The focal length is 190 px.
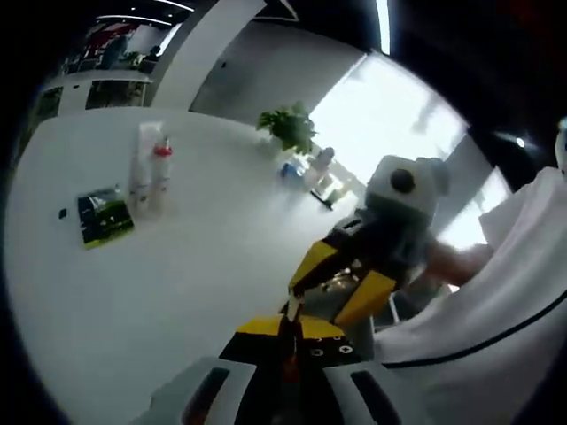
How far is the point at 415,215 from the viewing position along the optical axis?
14.8cm

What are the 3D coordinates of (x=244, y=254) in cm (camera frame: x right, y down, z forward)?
(-10.9, 5.3, 41.5)

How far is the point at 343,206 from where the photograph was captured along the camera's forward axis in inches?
47.92

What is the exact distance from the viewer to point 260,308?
339mm

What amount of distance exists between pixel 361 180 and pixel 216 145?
1.904m

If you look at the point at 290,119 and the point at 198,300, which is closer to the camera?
the point at 198,300

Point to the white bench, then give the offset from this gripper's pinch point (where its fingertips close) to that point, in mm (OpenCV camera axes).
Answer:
(177, 265), offset (-205, 12, 168)

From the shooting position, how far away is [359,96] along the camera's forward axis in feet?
6.019

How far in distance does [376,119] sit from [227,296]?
246.4 centimetres

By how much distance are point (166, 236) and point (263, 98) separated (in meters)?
2.753

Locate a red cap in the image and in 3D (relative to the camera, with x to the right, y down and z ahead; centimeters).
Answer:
(162, 151), at (-25.3, -15.5, 27.8)

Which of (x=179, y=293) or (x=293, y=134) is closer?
(x=179, y=293)

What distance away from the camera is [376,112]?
1833 millimetres

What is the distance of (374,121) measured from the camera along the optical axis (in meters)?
1.890

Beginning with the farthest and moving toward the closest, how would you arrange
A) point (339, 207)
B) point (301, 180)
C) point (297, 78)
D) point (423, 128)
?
point (297, 78), point (423, 128), point (339, 207), point (301, 180)

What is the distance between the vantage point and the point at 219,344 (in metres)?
0.241

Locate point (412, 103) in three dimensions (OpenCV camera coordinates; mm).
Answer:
(1530, -1627, 1591)

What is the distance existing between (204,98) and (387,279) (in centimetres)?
375.2

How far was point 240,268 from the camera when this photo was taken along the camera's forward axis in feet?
1.250
